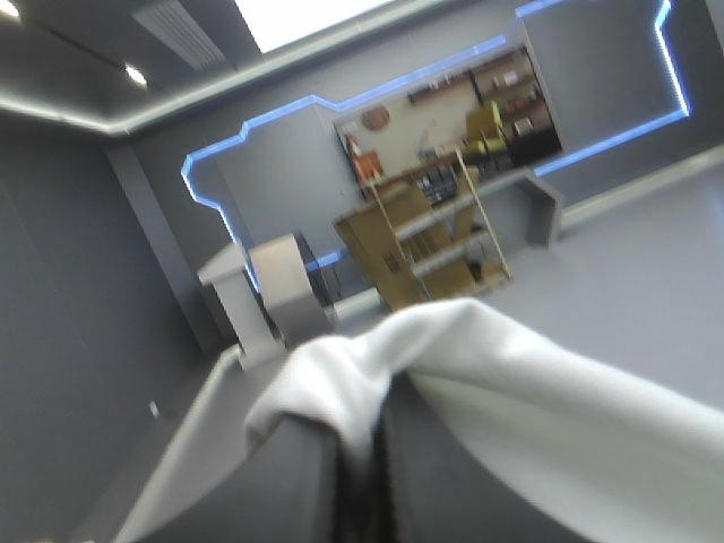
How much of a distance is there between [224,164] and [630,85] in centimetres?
437.4

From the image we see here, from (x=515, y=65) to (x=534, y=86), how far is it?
0.307 m

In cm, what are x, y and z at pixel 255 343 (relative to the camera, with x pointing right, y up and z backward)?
(-99.9, -97.6, -547.1)

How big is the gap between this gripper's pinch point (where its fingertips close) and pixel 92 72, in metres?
4.571

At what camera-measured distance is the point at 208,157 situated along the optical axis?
20.046 ft

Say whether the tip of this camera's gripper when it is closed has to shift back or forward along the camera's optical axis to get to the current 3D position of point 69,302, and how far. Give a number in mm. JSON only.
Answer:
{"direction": "forward", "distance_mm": 3826}

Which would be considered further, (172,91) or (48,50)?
(172,91)

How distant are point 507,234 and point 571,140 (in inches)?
51.76

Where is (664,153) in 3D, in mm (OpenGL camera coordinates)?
(3214, 948, -5914)

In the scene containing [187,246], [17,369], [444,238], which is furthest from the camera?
[187,246]

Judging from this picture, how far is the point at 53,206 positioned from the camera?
434.0cm

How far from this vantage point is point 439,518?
6.2cm

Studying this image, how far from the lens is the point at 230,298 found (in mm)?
5437

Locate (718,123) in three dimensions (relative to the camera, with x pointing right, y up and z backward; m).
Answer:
(3.751, 1.246, -5.869)

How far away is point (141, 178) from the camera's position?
20.302 feet

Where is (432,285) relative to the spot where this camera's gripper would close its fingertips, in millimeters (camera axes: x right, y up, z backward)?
(630, -321, -4567)

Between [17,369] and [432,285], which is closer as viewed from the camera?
[17,369]

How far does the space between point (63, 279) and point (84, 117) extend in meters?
1.819

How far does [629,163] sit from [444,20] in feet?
8.130

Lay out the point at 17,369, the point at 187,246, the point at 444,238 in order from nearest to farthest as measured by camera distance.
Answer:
the point at 17,369 < the point at 444,238 < the point at 187,246

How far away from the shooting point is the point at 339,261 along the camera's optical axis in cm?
608.4

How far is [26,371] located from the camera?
317.8 cm

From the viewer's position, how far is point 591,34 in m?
5.906

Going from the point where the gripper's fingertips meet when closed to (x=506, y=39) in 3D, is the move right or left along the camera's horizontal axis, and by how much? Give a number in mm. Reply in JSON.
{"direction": "right", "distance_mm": 1580}

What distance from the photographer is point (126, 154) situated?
6.138 metres

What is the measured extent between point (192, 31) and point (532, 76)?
141.62 inches

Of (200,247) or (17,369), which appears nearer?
(17,369)
